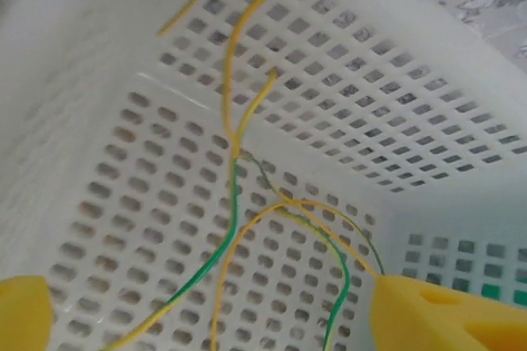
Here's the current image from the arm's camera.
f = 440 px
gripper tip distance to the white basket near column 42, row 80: 6.2 cm
